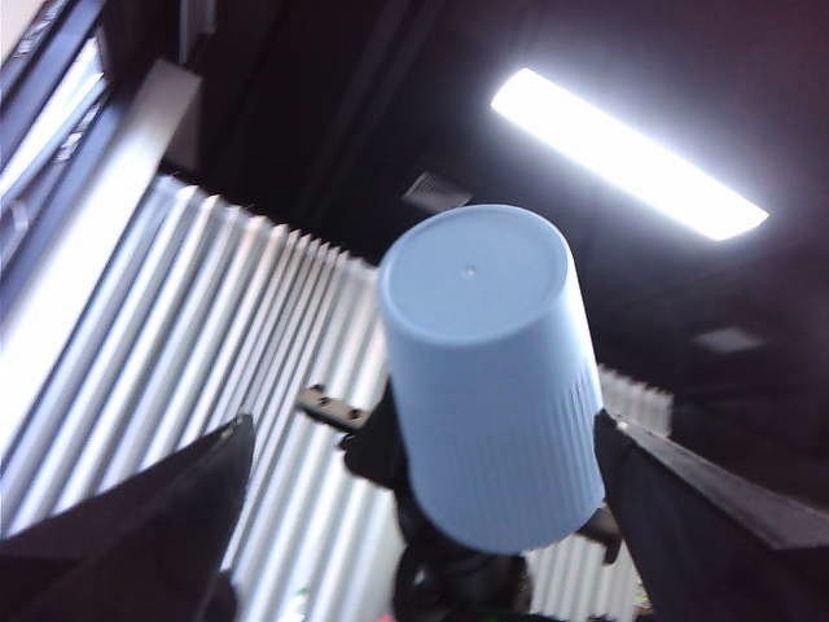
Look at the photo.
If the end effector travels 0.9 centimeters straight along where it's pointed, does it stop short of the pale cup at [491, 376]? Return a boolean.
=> true
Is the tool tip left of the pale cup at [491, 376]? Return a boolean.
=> true
